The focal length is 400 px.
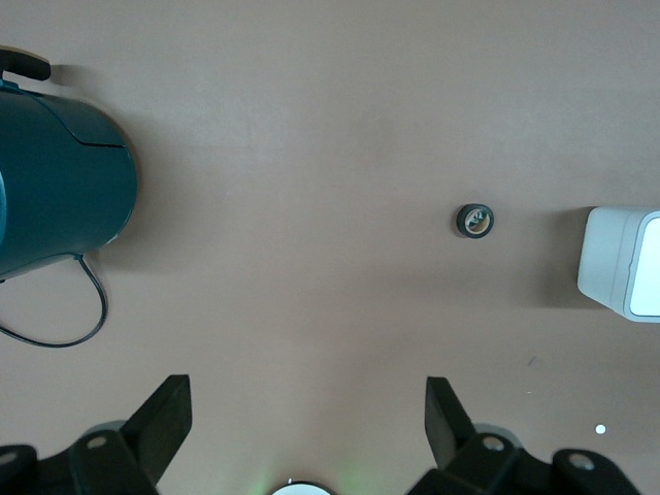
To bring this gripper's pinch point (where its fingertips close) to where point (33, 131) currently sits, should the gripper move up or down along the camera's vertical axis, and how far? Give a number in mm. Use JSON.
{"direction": "up", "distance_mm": 188}

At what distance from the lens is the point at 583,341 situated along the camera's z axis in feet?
2.185

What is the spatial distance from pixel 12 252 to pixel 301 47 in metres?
0.437

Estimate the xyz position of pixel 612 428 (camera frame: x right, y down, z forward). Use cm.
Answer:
(49.4, 31.3, 70.2)

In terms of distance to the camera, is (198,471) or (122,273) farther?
(198,471)

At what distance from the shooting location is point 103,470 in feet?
0.299

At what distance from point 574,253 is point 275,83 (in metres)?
0.533

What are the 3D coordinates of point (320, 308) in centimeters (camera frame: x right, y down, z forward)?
(-2.1, 9.3, 65.4)

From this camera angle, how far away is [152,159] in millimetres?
603

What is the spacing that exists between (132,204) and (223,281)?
178 mm

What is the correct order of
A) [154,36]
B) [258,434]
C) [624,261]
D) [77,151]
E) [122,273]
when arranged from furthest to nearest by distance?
[258,434] → [122,273] → [154,36] → [624,261] → [77,151]

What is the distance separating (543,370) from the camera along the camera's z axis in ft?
2.223

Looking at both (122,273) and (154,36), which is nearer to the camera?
(154,36)

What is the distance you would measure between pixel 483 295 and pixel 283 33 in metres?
0.502

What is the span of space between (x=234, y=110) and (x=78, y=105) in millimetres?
210

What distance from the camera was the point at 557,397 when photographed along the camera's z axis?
2.260 feet

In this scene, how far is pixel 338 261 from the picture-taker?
63.6 centimetres

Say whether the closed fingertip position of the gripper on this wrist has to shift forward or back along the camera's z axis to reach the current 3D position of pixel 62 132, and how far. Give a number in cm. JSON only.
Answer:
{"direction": "forward", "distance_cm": 29.2}

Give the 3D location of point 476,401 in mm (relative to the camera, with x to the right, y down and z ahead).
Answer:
(250, 260, 691)

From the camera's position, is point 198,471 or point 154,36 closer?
point 154,36

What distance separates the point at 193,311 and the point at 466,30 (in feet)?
1.958

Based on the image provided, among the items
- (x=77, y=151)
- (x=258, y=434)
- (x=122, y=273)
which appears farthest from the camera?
(x=258, y=434)

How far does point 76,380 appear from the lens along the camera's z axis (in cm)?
68.3

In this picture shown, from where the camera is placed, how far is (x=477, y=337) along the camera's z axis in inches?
26.15

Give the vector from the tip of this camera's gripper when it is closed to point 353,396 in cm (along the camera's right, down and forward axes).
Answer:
(4.5, 18.7, 52.4)

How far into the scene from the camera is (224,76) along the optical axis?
1.897ft

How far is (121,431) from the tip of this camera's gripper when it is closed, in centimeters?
7.1
